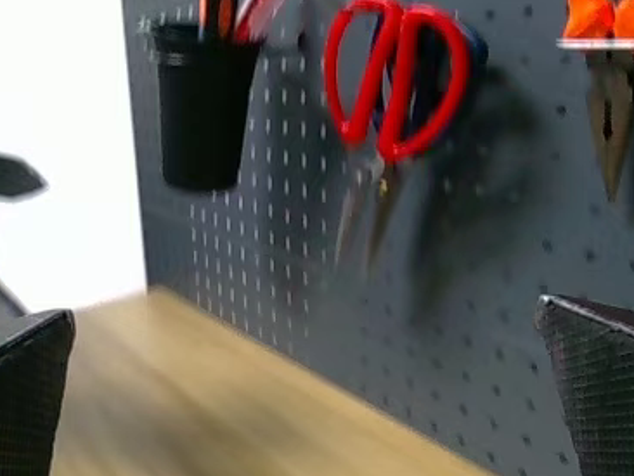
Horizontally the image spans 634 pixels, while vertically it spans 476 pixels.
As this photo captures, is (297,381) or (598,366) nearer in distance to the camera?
(598,366)

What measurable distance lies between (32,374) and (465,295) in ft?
1.22

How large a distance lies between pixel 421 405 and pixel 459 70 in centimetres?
23.7

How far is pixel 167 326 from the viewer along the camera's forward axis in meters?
0.71

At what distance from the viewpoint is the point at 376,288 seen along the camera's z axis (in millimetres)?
496

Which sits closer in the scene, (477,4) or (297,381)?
(477,4)

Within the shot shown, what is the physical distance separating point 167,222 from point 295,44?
1.039 ft

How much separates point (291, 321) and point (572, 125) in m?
0.31

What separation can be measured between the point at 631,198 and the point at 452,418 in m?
0.20

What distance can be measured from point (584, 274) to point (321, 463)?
8.53 inches

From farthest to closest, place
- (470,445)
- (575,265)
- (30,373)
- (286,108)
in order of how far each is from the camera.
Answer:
(286,108)
(470,445)
(575,265)
(30,373)

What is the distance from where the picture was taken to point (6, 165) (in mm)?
395

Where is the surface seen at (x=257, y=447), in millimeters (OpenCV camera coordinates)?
(-44, 153, 485)

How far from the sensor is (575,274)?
1.203 ft

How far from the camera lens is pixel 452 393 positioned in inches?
17.96

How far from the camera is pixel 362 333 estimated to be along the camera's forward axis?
0.52 m

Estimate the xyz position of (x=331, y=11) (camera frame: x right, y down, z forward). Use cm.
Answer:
(0.9, -15.1, 46.8)

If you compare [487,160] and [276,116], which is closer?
[487,160]

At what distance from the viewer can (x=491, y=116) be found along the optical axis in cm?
38.5

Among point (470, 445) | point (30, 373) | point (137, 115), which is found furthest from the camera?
point (137, 115)

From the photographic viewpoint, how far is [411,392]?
489 millimetres

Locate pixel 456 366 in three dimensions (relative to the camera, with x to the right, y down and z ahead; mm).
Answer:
(90, 84, 448)

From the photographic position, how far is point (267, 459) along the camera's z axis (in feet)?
1.54
